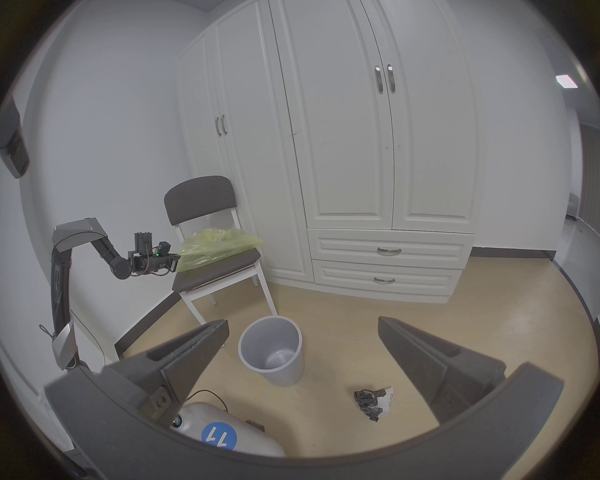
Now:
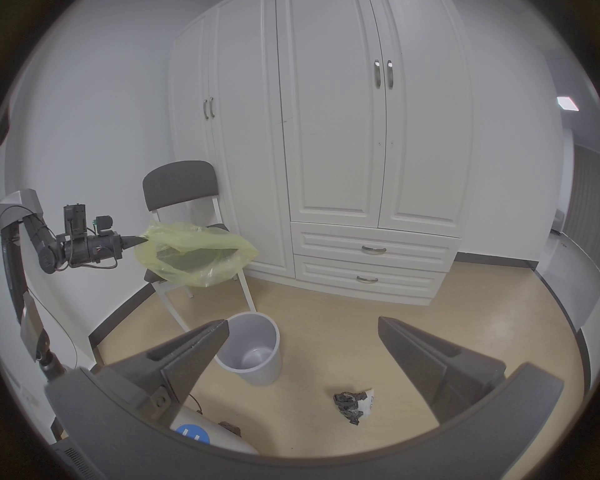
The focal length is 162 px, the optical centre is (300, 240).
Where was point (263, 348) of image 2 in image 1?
[286, 350]
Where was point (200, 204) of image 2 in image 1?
[220, 216]
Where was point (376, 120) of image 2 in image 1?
[382, 125]
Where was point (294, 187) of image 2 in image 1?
[309, 195]
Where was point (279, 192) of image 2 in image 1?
[295, 201]
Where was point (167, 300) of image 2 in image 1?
[194, 308]
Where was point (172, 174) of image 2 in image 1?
[191, 190]
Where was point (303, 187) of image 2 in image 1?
[317, 195]
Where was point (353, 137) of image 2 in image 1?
[361, 144]
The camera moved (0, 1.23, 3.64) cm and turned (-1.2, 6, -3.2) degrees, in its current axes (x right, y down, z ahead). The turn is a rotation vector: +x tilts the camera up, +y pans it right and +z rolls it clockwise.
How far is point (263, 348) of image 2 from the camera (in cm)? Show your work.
In image 1: (286, 350)
Lens distortion: too large to triangulate
Depth ~ 62.2 cm
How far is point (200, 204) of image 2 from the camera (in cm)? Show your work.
In image 1: (220, 216)
Lens distortion: too large to triangulate
Depth ~ 93.0 cm
